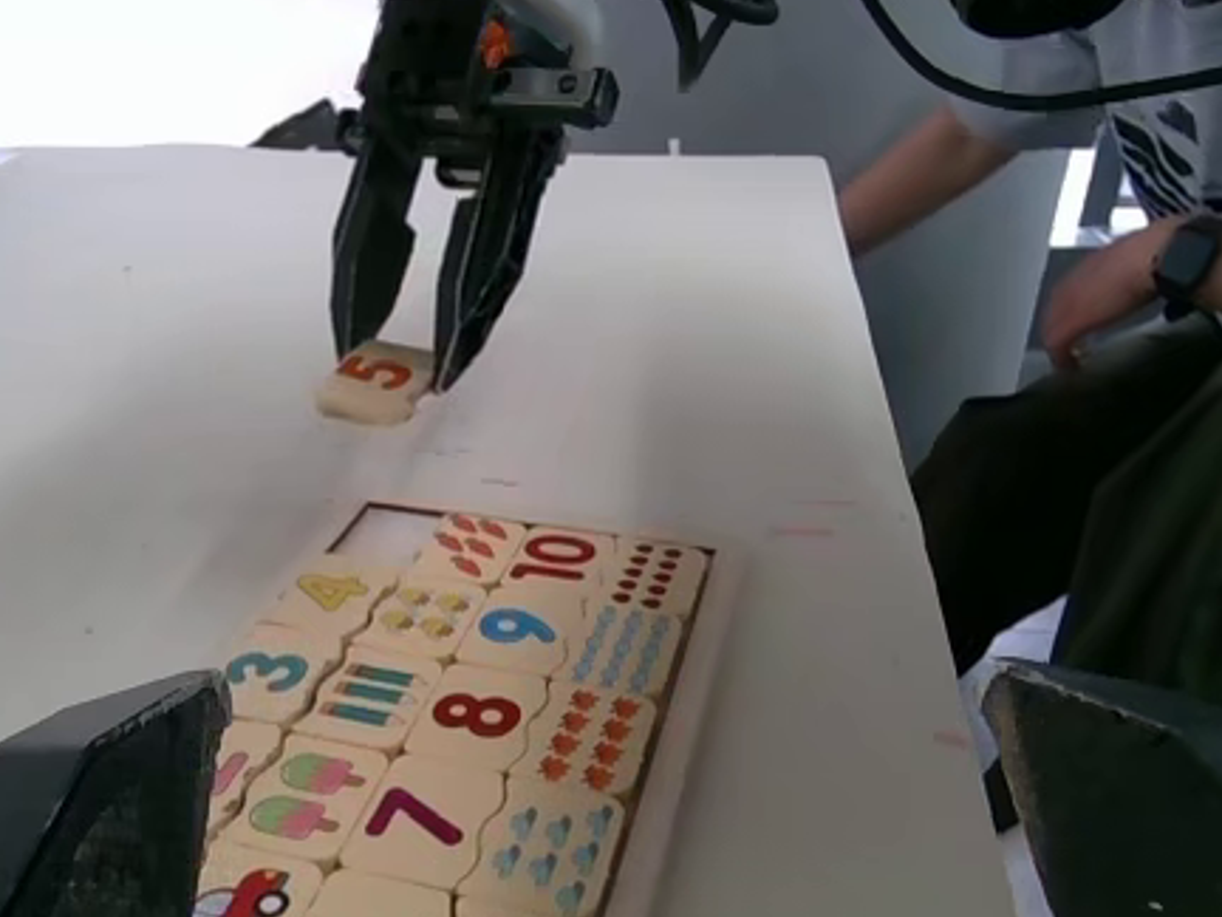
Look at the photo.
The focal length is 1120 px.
check: width of the tile < 70 millimetres? (Y/N) -> Y.
In this picture, how far from the camera is the tile? No need to be exact. Spell it out. -> Three hundred forty-six millimetres.
